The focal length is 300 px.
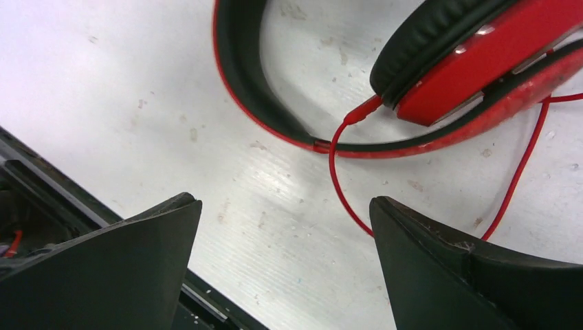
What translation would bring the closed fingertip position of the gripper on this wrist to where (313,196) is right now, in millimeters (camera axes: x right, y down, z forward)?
(21, 5, 68)

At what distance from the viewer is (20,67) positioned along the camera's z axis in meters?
0.317

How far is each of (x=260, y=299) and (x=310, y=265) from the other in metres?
0.053

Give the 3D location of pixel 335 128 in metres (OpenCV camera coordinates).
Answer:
(0.032, -0.025, 0.208)

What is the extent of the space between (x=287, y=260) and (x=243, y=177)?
0.073 metres

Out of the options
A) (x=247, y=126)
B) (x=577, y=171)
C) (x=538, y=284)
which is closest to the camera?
(x=538, y=284)

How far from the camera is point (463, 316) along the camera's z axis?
7.2cm

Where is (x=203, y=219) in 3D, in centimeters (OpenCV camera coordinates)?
(-7.2, 4.7, 25.1)

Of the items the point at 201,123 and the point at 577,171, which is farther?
the point at 201,123

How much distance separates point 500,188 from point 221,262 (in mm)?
209

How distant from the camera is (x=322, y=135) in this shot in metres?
0.211

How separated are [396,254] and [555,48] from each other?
9.3 centimetres

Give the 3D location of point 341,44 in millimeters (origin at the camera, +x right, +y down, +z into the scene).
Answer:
(35, -82, 202)

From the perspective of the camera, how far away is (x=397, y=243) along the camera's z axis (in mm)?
115

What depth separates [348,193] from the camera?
0.683ft

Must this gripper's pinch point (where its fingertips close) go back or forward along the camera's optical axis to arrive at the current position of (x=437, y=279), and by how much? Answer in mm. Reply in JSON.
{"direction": "back", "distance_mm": 65}

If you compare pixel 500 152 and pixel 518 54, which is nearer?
pixel 518 54

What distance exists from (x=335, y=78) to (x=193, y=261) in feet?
0.627

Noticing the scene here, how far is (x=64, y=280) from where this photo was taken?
6.1 centimetres

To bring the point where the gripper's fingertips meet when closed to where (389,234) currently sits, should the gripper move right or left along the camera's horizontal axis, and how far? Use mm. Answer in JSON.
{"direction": "right", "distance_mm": 44}

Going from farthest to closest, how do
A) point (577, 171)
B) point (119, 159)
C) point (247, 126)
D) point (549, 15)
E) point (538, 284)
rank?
point (119, 159) > point (247, 126) > point (577, 171) > point (549, 15) > point (538, 284)

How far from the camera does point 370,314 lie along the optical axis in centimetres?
21.0

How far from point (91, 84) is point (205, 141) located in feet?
0.459

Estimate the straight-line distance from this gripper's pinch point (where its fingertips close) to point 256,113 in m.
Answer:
0.064

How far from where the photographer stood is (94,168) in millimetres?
291

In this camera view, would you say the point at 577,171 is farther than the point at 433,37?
Yes

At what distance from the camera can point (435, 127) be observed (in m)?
0.180
